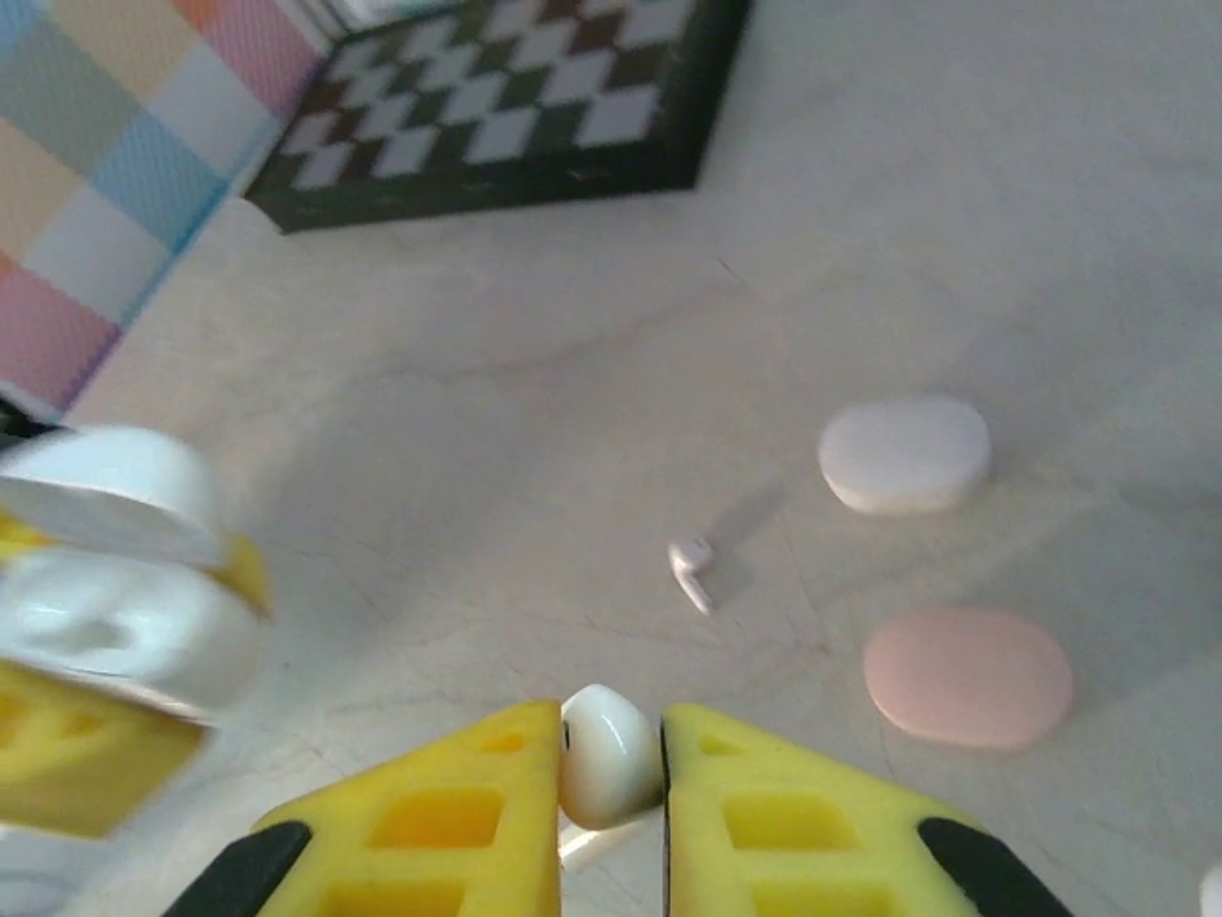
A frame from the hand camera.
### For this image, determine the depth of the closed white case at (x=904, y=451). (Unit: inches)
About 11 in

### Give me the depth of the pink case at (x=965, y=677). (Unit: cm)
About 23 cm

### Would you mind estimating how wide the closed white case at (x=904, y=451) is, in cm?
About 6 cm

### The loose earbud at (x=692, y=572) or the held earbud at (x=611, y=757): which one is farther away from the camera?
The loose earbud

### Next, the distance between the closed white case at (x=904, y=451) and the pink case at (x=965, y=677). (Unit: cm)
About 8 cm

